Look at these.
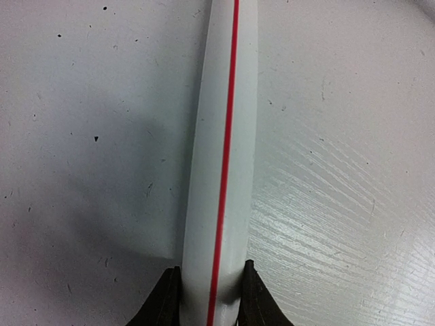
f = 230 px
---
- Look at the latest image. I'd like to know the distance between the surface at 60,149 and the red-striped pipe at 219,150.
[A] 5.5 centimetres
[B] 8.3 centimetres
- [B]
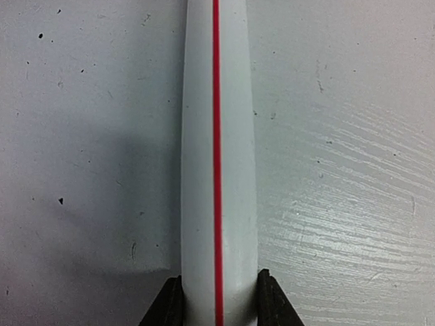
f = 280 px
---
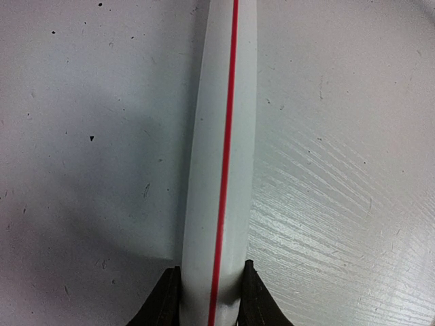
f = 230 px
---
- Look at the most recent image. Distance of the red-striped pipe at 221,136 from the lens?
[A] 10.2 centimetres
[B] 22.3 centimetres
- [A]
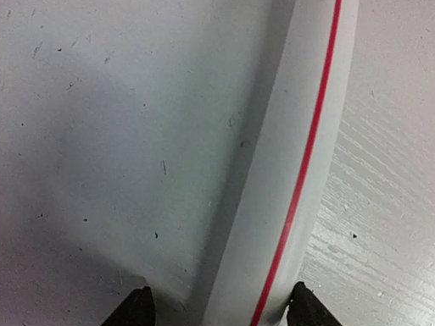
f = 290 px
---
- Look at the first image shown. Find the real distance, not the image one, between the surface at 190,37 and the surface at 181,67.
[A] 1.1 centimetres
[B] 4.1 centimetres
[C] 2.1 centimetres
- [C]
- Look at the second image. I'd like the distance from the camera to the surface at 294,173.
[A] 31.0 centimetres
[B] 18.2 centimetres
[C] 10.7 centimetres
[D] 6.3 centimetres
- [C]
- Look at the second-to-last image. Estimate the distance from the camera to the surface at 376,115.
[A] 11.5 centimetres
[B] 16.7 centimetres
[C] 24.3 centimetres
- [A]
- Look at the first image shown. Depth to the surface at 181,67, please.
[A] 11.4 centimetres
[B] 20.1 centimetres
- [A]
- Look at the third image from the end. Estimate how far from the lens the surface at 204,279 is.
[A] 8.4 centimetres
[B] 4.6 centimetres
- [A]
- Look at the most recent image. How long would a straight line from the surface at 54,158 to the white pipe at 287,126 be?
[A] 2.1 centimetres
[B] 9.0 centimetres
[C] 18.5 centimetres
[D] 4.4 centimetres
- [B]
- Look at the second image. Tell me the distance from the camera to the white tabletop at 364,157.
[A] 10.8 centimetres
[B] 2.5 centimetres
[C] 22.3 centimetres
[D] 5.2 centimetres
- [A]
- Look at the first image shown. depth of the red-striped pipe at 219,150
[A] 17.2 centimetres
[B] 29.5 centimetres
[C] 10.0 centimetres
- [C]
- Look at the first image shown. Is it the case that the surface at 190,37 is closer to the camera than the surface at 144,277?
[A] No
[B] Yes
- [A]
